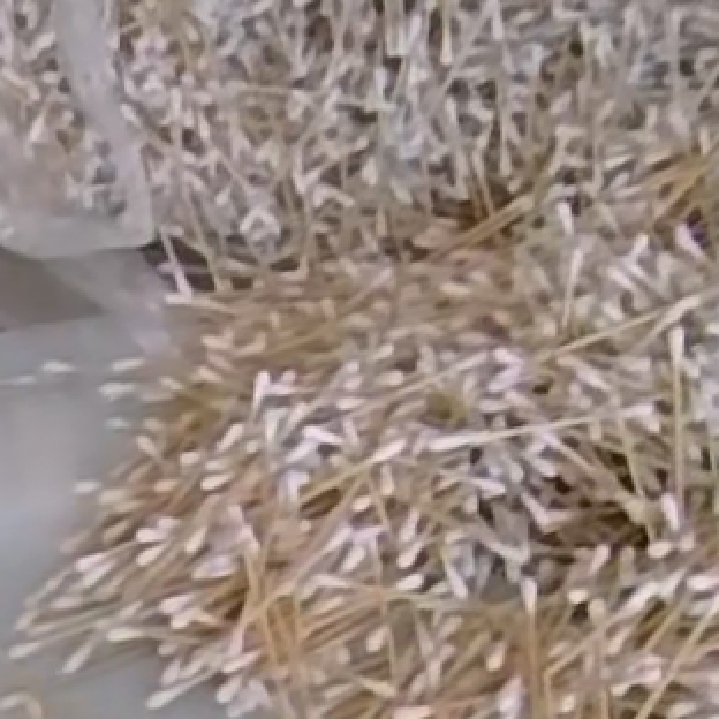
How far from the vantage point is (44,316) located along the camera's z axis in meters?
0.670

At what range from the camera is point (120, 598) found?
0.509m

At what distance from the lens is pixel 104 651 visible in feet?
1.639

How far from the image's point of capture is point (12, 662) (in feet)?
1.627

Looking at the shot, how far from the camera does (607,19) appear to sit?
708 millimetres

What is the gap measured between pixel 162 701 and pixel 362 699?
0.205 feet

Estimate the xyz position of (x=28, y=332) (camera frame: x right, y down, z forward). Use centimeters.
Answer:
(-13.9, -1.1, 66.3)

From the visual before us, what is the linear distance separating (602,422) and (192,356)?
0.556 ft

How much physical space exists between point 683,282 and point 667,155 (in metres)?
0.120

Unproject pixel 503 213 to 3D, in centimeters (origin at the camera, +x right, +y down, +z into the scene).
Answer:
(6.1, -6.2, 69.8)

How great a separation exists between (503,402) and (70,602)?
16.1cm

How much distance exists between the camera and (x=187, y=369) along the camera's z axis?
60.9 cm

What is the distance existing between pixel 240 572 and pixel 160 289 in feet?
0.679

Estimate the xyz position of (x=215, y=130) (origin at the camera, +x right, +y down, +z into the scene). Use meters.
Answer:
(-0.059, -0.092, 0.650)

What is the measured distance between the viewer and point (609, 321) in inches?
22.08

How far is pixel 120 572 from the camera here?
0.514 m

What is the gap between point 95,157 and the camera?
66.2 centimetres
